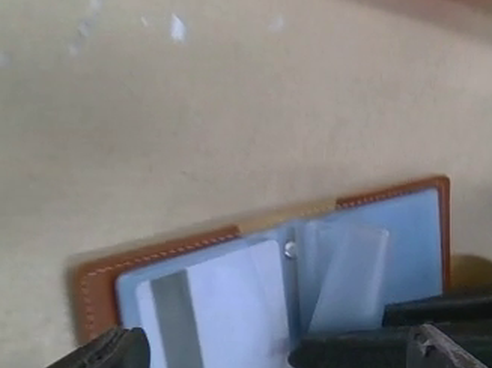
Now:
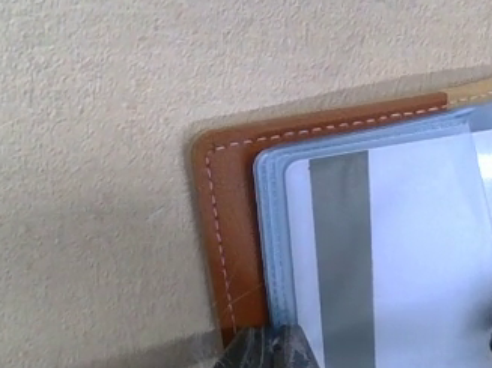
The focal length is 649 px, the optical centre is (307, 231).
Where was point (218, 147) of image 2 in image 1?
[90, 273]
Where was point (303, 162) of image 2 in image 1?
[147, 281]
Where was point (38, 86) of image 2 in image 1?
out of view
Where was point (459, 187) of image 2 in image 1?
[254, 291]
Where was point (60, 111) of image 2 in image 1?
out of view
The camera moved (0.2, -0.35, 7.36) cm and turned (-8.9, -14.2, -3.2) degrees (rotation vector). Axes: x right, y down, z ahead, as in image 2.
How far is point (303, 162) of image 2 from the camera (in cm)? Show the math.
Match in image 1: (147, 281)
Lens distortion: small
Corrected for the turn = (147, 281) rotated by (8.9, 14.2, 3.2) degrees = (311, 175)
Disparity in y = 175 - 162 = 13 px
Pixels from centre = 175 - 231 = -56 px
Depth = (focal length × move down - pixels from centre × move ahead) / disparity = (649 × (-0.35) - (-56) × 7.36) / 13 = (-227.15 - (-412.16)) / 13 = 185.01 / 13 = 14.2 cm
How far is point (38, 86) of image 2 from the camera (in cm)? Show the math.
Match in image 1: out of view, so can't triangulate
Depth by eye ≈ 11.8 cm
